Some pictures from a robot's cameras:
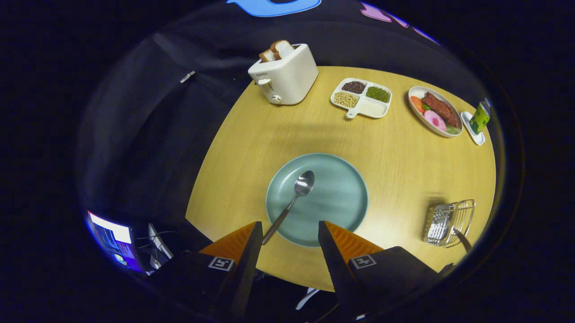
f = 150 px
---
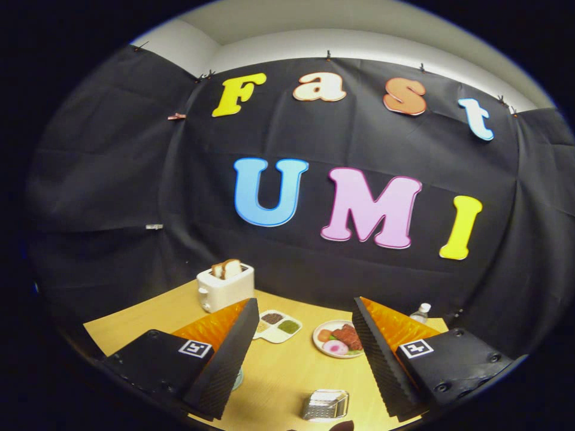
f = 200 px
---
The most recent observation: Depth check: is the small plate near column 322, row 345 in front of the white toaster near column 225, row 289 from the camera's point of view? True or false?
True.
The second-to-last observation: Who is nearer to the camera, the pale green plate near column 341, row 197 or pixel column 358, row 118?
The pale green plate near column 341, row 197.
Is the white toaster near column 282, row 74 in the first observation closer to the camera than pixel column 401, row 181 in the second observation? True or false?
True.
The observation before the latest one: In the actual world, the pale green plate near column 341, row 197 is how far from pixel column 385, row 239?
About 13.5 cm.
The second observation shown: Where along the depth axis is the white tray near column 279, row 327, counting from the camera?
About 55.0 cm.
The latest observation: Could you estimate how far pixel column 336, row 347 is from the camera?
About 43.6 cm.
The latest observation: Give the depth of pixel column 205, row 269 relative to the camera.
About 97.4 cm.
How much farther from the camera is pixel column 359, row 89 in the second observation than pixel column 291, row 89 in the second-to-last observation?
32.6 cm.
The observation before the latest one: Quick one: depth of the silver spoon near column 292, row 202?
About 29.1 cm.
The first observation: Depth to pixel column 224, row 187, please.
About 38.9 cm.
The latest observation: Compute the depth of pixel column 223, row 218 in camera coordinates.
About 91.0 cm.
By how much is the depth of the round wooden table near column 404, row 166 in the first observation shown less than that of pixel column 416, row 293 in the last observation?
41.8 cm.
